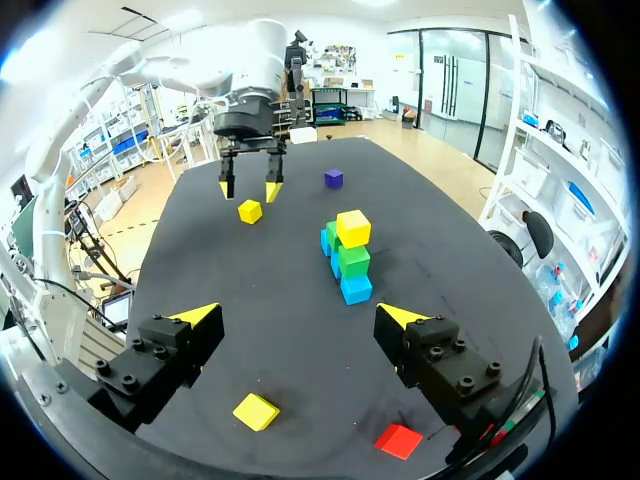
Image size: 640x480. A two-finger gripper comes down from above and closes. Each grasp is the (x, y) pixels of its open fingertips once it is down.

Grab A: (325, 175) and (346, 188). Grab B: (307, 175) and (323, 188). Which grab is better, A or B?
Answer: A

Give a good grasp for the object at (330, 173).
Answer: [[322, 177], [345, 187]]

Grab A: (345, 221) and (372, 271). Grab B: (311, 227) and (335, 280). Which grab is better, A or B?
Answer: A

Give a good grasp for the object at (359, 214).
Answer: [[335, 254], [377, 248]]

